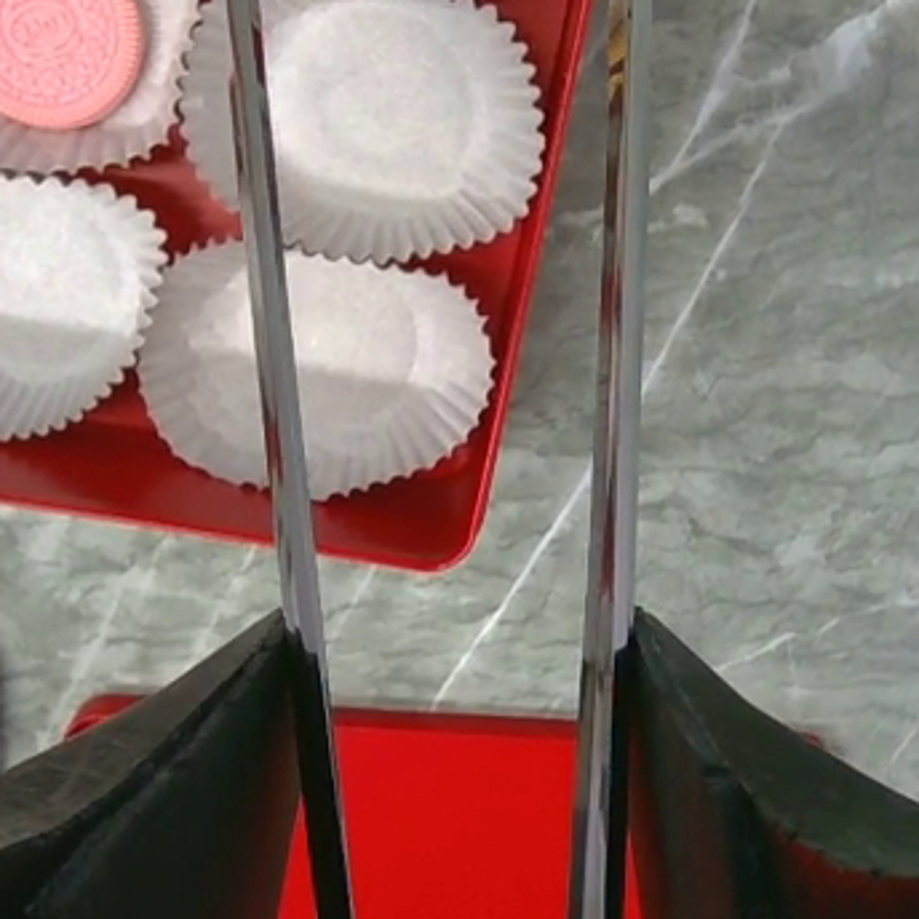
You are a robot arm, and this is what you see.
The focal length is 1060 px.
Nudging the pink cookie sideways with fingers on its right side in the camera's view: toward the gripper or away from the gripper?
away from the gripper
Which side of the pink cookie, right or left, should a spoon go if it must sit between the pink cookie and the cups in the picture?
right
